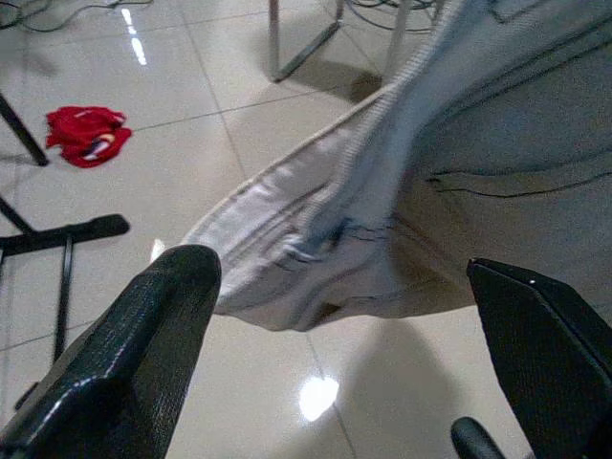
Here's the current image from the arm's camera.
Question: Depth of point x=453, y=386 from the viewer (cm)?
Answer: Estimated at 78.2 cm.

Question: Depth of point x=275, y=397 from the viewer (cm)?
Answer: Estimated at 75.3 cm.

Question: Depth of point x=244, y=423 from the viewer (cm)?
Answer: Estimated at 72.8 cm.

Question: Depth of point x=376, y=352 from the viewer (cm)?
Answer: Estimated at 80.8 cm.

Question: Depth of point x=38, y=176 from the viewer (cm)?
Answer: Estimated at 101.0 cm.

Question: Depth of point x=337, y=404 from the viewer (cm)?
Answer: Estimated at 75.3 cm.

